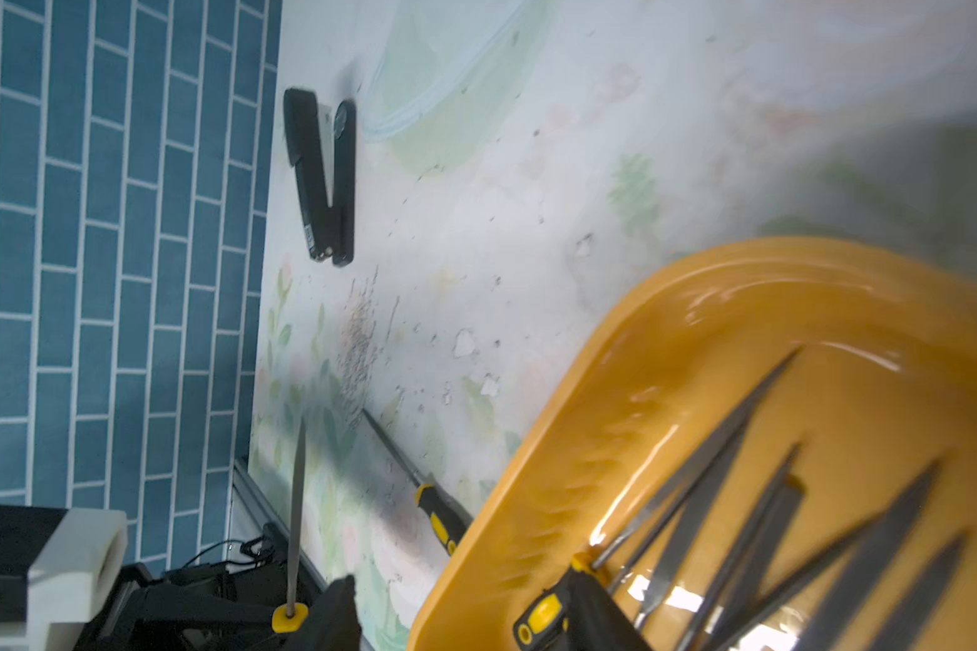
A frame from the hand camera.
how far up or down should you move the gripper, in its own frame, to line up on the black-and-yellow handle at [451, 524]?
12.5 cm down
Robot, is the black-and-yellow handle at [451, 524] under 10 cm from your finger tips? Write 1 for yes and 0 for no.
0
